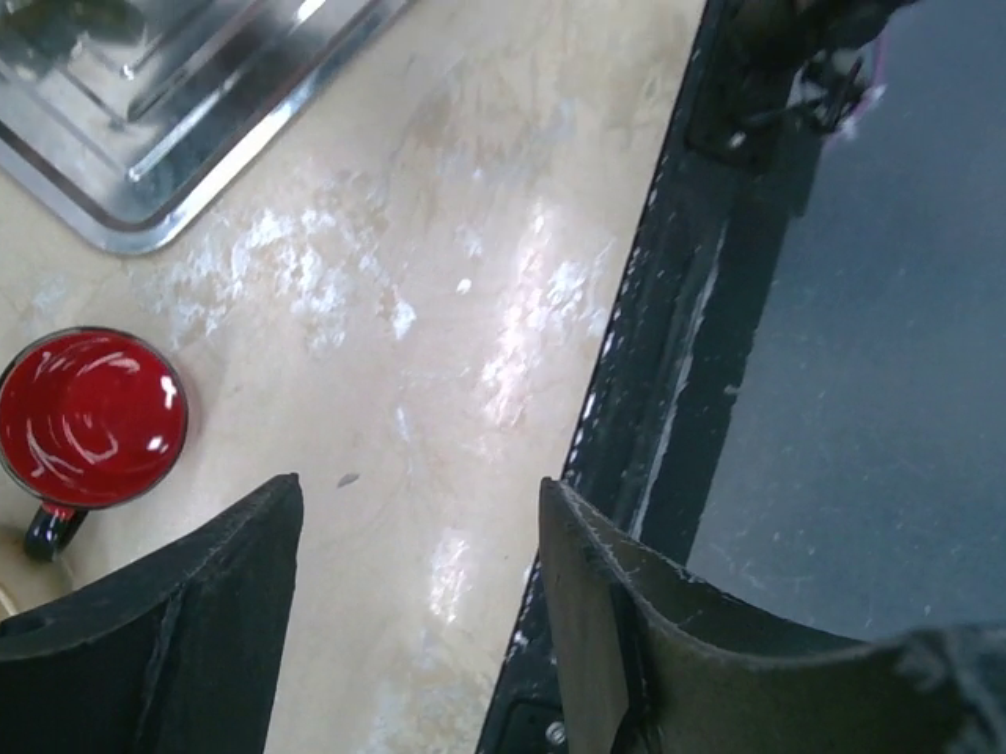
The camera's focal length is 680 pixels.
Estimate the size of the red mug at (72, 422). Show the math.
True size ≈ 8.6 cm
Edges: (22, 352), (128, 500)
Size in pixels = √((128 - 22)² + (500 - 352)²) = 182 px
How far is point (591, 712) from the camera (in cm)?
9.2
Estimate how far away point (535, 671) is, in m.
0.465
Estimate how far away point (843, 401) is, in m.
0.521
